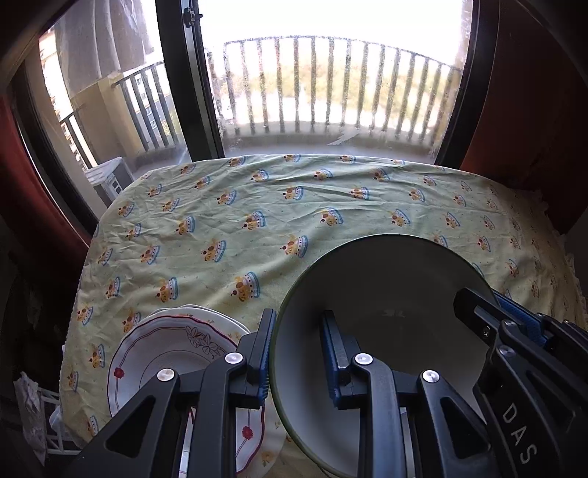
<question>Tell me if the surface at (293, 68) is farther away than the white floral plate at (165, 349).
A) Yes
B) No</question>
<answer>A</answer>
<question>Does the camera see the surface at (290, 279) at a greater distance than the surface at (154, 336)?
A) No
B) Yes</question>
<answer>B</answer>
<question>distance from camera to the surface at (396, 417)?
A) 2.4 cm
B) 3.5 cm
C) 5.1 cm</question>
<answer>C</answer>
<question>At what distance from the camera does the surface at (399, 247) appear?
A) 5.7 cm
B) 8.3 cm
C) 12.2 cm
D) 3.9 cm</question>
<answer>C</answer>
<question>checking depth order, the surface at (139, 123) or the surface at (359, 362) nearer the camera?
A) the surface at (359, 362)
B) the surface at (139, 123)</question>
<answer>A</answer>
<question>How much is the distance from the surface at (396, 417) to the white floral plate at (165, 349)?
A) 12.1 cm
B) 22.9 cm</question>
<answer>B</answer>
